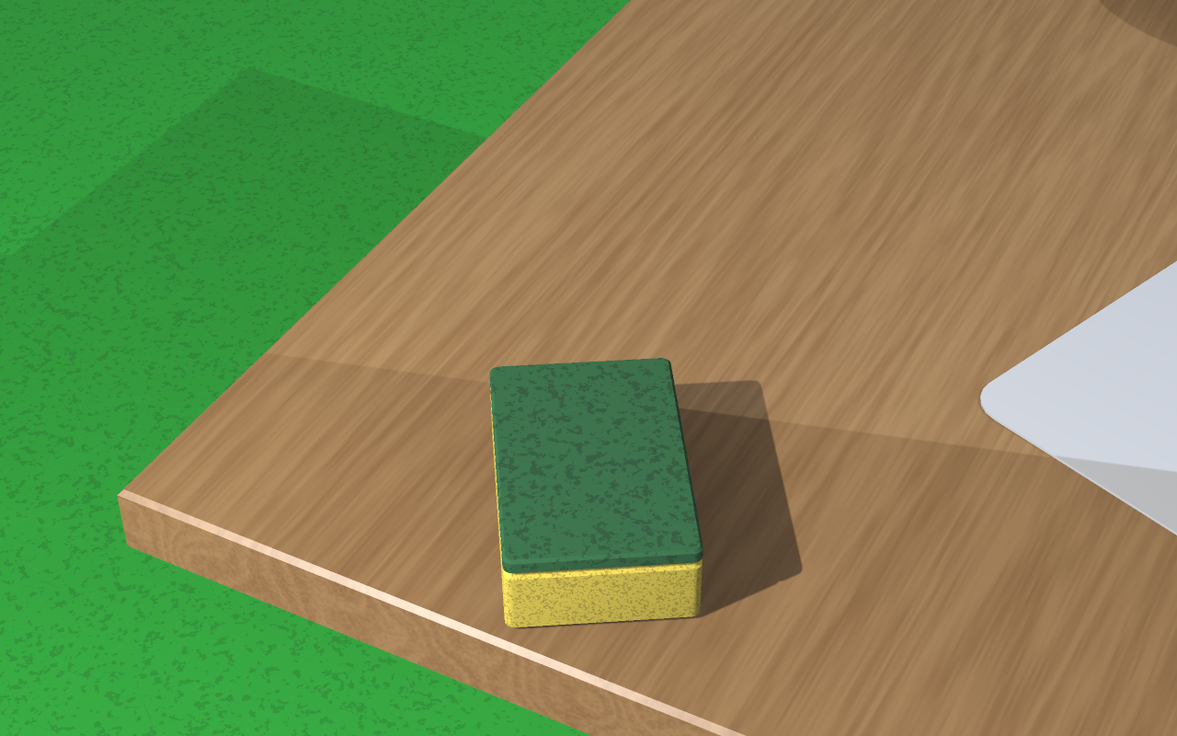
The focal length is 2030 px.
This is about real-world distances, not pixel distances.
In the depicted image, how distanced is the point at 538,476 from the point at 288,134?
180.7 cm

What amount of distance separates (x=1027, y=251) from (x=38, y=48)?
199.2 cm

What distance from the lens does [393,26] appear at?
2621 millimetres

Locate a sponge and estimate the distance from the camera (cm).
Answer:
(593,494), 67.0 cm

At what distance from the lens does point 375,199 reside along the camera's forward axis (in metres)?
2.319

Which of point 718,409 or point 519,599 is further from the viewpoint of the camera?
point 718,409

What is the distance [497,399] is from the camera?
2.322 feet

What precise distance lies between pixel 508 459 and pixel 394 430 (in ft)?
0.247

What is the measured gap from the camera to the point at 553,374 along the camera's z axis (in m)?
0.718

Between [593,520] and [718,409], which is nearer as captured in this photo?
[593,520]

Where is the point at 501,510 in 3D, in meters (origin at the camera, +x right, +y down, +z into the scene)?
(-0.028, 0.046, 0.665)

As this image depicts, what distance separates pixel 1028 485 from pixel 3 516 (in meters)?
1.392

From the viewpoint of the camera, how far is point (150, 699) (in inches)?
68.47

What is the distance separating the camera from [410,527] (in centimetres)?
70.4

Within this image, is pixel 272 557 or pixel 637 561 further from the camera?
pixel 272 557

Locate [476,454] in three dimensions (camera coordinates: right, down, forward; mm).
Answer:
(-40, 31, 733)

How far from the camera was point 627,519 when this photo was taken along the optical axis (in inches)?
26.03

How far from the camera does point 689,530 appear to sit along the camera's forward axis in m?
0.657
